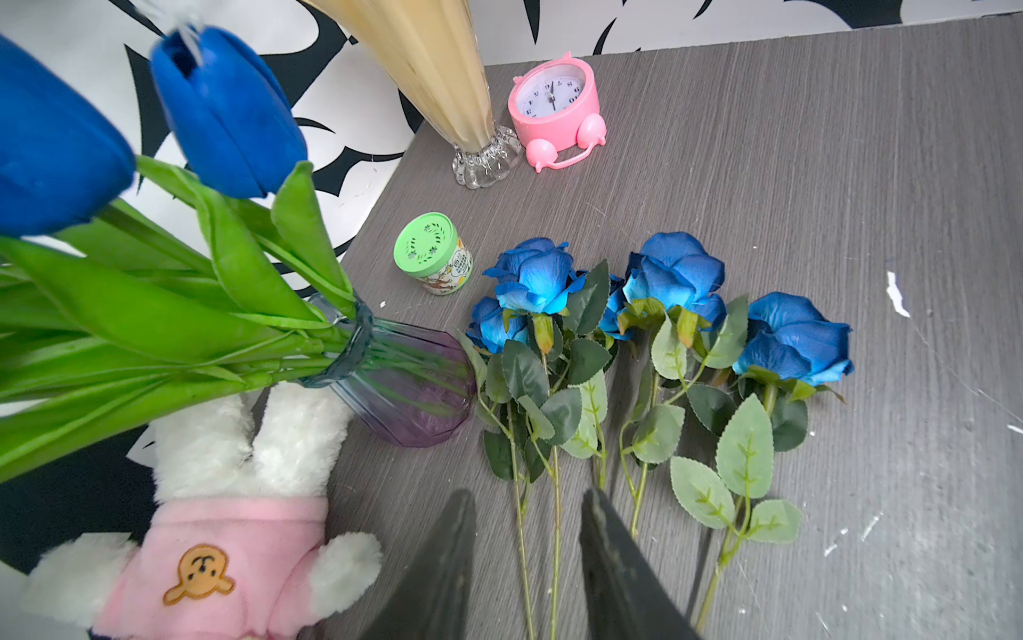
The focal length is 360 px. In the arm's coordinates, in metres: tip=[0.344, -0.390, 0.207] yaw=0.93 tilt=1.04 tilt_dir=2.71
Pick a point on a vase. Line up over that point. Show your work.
Vase: at (399, 374)
Where the gripper would land: (613, 524)
Gap right in the picture: about -0.117 m
Gap up in the picture: about 0.082 m
Picture right, in the arm's axes = (cos(yaw), sin(yaw)) = (cos(0.93), sin(0.93)) = (0.598, 0.802)
Picture up, in the arm's axes = (-sin(yaw), cos(yaw)) = (-0.802, 0.598)
Move = gap right * picture right + gap up * picture up = -0.117 * (0.598, 0.802) + 0.082 * (-0.802, 0.598) = (-0.136, -0.045) m
New position = tip + move = (0.344, -0.390) + (-0.136, -0.045) = (0.208, -0.435) m
Length of the move = sqrt((-0.136)^2 + (-0.045)^2) = 0.143 m
Lined up already (within 0.02 m)? 0.143 >= 0.02, so no
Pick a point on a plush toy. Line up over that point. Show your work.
Plush toy: at (232, 572)
Where the gripper would land: (613, 524)
Gap right in the picture: about -0.253 m
Gap up in the picture: about -0.025 m
Picture right, in the arm's axes = (cos(yaw), sin(yaw)) = (cos(0.93), sin(0.93)) = (0.598, 0.802)
Picture up, in the arm's axes = (-sin(yaw), cos(yaw)) = (-0.802, 0.598)
Move = gap right * picture right + gap up * picture up = -0.253 * (0.598, 0.802) + (-0.025) * (-0.802, 0.598) = (-0.131, -0.218) m
New position = tip + move = (0.344, -0.390) + (-0.131, -0.218) = (0.213, -0.608) m
Length of the move = sqrt((-0.131)^2 + (-0.218)^2) = 0.254 m
Lined up already (within 0.02 m)? 0.254 >= 0.02, so no
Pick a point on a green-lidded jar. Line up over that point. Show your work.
Green-lidded jar: at (431, 254)
Where the gripper would land: (613, 524)
Gap right in the picture: about -0.139 m
Gap up in the picture: about 0.218 m
Picture right, in the arm's axes = (cos(yaw), sin(yaw)) = (cos(0.93), sin(0.93)) = (0.598, 0.802)
Picture up, in the arm's axes = (-sin(yaw), cos(yaw)) = (-0.802, 0.598)
Move = gap right * picture right + gap up * picture up = -0.139 * (0.598, 0.802) + 0.218 * (-0.802, 0.598) = (-0.258, 0.019) m
New position = tip + move = (0.344, -0.390) + (-0.258, 0.019) = (0.086, -0.371) m
Length of the move = sqrt((-0.258)^2 + 0.019^2) = 0.259 m
Lined up already (within 0.02 m)? 0.259 >= 0.02, so no
